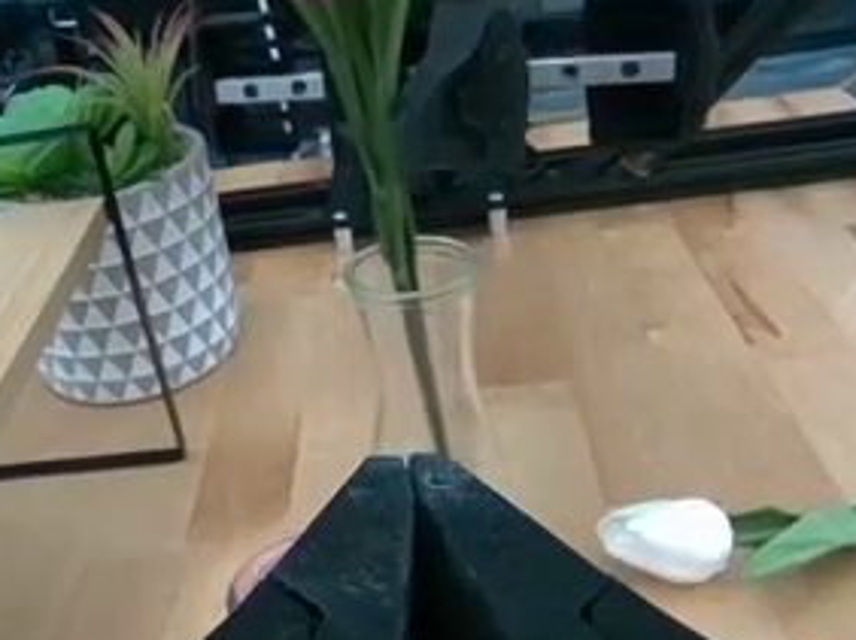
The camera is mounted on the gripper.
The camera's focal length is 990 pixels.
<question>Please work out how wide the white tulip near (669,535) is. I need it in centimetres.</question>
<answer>approx. 2.9 cm</answer>
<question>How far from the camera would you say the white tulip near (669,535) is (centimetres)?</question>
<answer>approx. 37.0 cm</answer>
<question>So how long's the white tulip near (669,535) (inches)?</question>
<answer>approx. 1.9 in</answer>
